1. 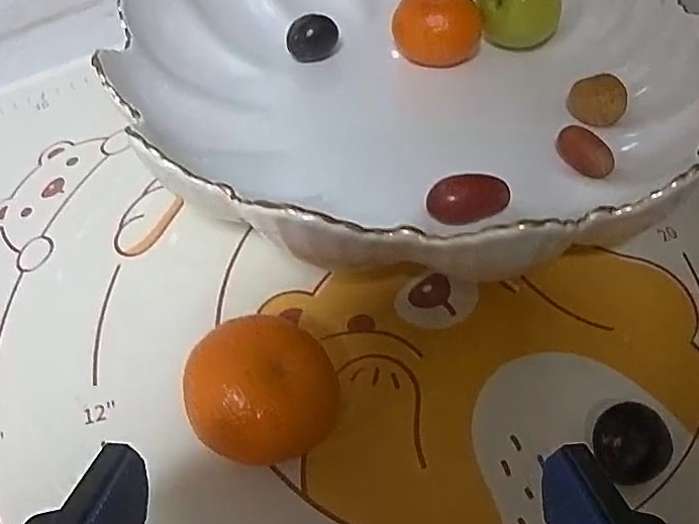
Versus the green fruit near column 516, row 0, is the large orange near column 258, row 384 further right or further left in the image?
Left.
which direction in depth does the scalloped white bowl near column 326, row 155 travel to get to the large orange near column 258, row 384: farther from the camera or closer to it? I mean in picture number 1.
Closer.
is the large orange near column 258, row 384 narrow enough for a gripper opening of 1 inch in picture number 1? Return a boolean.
False
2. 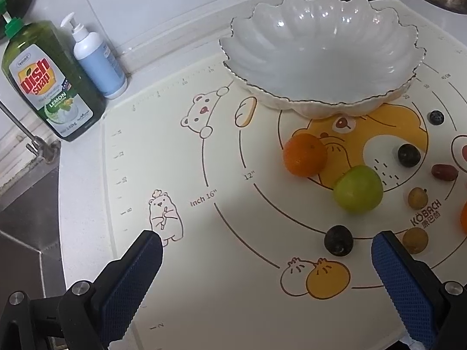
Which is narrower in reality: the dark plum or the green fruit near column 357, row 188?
The dark plum.
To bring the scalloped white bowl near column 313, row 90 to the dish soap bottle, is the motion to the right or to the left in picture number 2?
Left.
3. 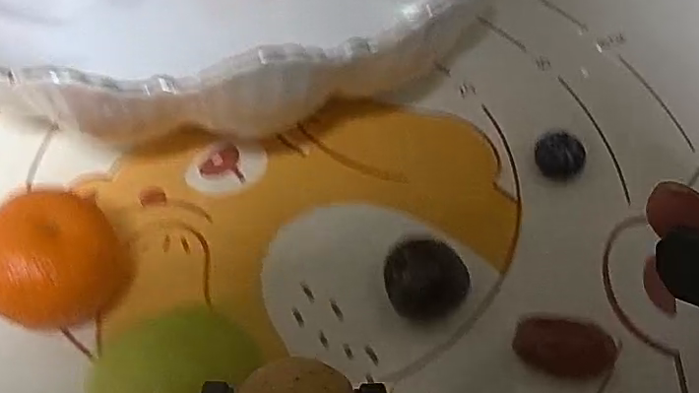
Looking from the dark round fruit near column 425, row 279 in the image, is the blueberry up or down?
Up.
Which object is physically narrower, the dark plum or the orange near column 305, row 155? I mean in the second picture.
The dark plum.
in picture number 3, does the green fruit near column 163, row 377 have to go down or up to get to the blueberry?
Up.
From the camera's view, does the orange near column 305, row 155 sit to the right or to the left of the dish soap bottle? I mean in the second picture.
Right.
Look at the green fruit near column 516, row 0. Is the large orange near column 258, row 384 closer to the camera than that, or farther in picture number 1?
Closer.
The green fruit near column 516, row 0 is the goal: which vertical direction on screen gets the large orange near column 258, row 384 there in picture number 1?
Up.
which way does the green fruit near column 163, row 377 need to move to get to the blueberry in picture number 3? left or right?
Right.
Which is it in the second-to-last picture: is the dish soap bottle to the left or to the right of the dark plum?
Left.
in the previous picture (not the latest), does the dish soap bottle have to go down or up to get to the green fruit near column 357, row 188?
Down.
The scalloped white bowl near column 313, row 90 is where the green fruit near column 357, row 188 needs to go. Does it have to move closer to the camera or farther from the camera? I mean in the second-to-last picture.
Farther.
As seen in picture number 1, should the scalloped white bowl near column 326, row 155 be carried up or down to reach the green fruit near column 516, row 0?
Up.
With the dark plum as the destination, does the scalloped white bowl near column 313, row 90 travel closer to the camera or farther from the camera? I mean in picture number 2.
Closer.
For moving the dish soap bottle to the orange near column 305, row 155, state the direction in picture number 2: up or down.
Down.
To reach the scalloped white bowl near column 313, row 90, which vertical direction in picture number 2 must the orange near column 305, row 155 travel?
Up.
